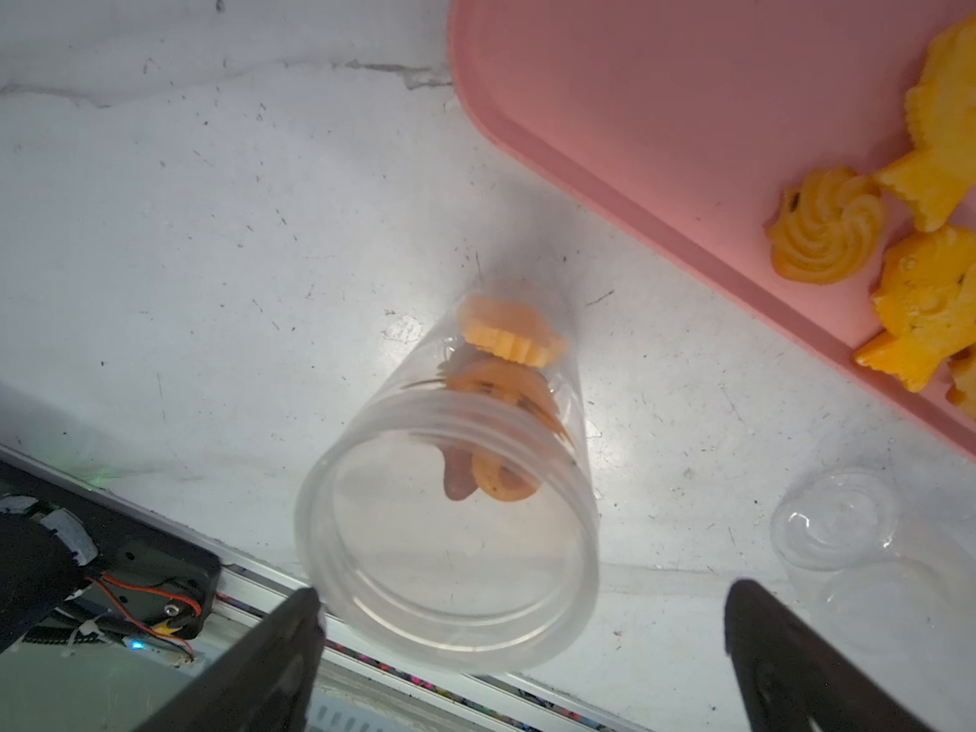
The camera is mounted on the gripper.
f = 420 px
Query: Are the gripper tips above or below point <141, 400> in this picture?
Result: below
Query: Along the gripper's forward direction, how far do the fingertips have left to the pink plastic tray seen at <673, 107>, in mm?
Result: 119 millimeters
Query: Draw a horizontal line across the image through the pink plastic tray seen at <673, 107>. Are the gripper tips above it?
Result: no
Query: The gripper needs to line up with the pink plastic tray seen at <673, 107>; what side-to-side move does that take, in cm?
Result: 5.5 centimeters right
